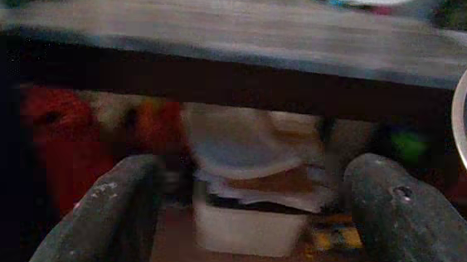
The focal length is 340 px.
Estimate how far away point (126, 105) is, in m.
0.902
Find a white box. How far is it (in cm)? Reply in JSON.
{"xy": [240, 225], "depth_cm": 83.4}
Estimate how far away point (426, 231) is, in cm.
6.5
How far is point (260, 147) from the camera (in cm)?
87.8
